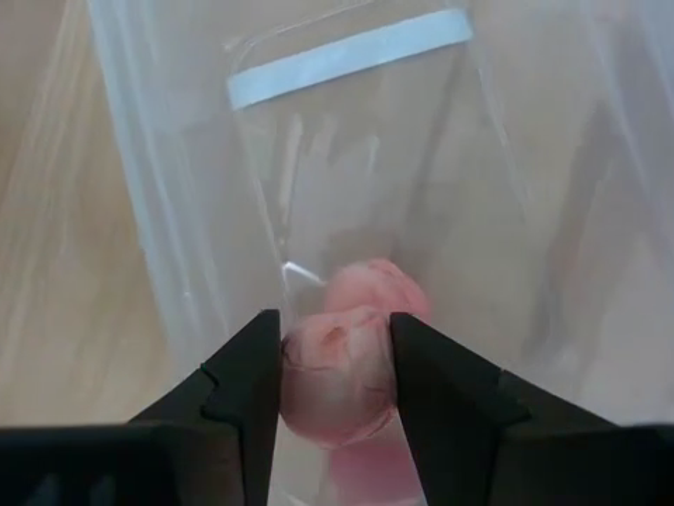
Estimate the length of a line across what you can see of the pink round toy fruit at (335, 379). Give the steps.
Physical size: about 2.8 cm
Edges: (327, 313), (344, 443)
Size in pixels = sqrt((344 - 327)^2 + (443 - 313)^2) = 131 px
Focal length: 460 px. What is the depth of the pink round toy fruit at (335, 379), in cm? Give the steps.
Distance from the camera = focal length * physical size / size in pixels = 460 * 2.8 / 131 = 9.8 cm
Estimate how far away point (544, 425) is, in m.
0.057
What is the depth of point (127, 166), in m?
0.159
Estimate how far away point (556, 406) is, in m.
0.062
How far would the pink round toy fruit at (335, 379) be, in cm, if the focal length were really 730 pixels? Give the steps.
Distance from the camera = focal length * physical size / size in pixels = 730 * 2.8 / 131 = 15.6 cm
